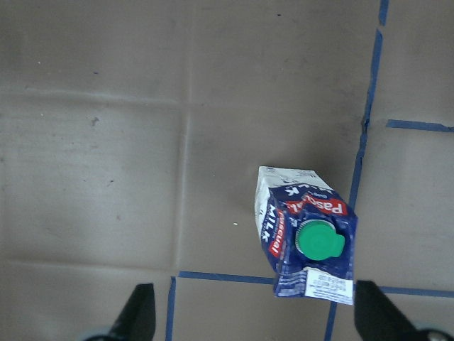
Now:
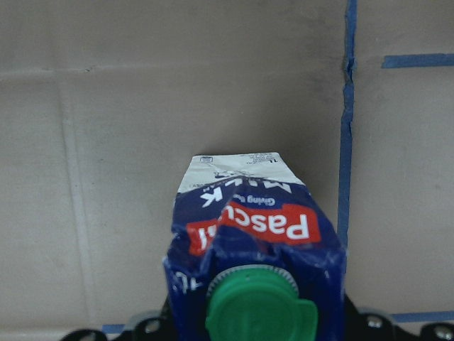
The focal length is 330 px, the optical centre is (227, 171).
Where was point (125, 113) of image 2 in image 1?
[221, 134]
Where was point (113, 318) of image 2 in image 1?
[189, 266]
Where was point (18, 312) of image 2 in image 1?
[125, 255]
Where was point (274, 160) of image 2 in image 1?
[313, 176]
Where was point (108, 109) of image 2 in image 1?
[210, 130]
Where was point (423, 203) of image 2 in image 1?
[401, 214]
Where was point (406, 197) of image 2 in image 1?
[391, 209]
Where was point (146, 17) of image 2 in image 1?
[244, 77]
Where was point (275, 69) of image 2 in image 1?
[319, 119]
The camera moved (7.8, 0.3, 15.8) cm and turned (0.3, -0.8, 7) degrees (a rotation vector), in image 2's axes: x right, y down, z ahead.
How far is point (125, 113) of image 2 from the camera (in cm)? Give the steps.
Match in image 1: (221, 134)
Lens distortion: small
Corrected for the turn = (221, 134) rotated by (-0.3, 0.8, -7) degrees = (221, 136)
Shift in x = 221 − 125 = 96 px
Pixels from centre = 221 − 227 = -6 px
Depth = (focal length × move right − pixels from centre × move ahead) ÷ shift = (330 × 7.8 − (-6) × 15.8) ÷ 96 = (2574 − (-94.8)) ÷ 96 = 2668.8 ÷ 96 = 27.8 cm
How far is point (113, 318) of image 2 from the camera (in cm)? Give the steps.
Match in image 1: (189, 266)
Lens distortion: small
Corrected for the turn = (189, 266) rotated by (-0.3, 0.8, -7) degrees = (206, 271)
Shift in x = 206 − 113 = 93 px
Pixels from centre = 206 − 227 = -21 px
Depth = (focal length × move right − pixels from centre × move ahead) ÷ shift = (330 × 7.8 − (-21) × 15.8) ÷ 93 = (2574 − (-331.8)) ÷ 93 = 2905.8 ÷ 93 = 31.2 cm
